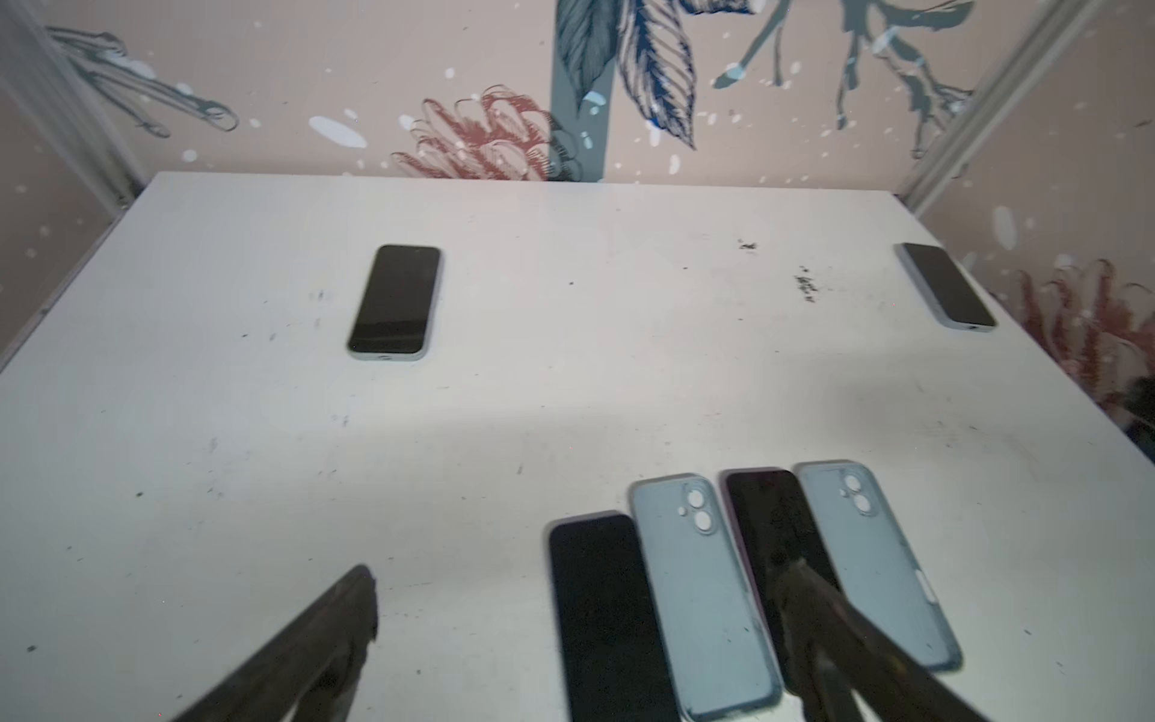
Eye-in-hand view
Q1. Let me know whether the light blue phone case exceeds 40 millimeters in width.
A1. Yes

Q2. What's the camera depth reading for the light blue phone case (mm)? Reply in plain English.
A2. About 425 millimeters from the camera.

